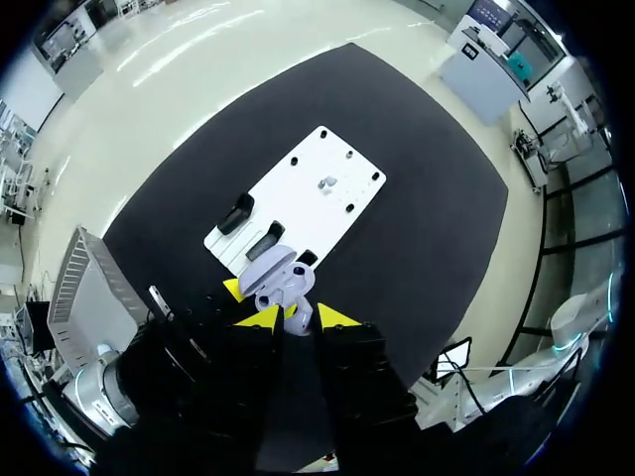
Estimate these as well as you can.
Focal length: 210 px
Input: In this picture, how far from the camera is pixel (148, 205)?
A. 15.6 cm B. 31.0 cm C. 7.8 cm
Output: B
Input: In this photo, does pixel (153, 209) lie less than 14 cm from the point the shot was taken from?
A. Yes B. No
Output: B
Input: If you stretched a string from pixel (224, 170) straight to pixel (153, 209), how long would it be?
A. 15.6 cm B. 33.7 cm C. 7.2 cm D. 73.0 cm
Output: A
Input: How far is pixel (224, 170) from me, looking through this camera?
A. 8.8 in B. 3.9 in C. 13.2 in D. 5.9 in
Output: C
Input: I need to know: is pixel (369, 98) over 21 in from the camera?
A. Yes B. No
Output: B
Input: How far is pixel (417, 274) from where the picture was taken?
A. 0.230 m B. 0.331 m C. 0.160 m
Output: B
